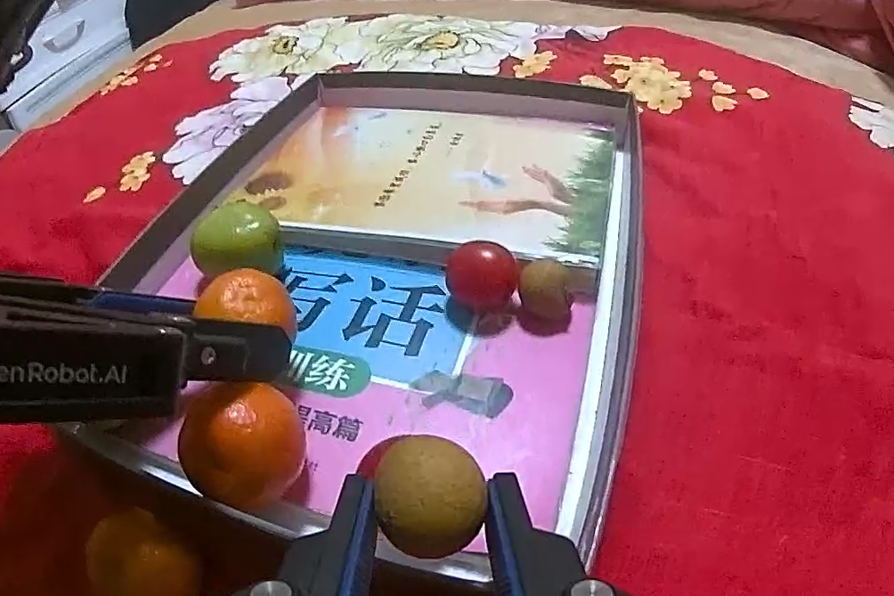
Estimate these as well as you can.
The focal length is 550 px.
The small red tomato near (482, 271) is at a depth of 21.3 cm.
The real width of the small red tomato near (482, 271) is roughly 3.0 cm.
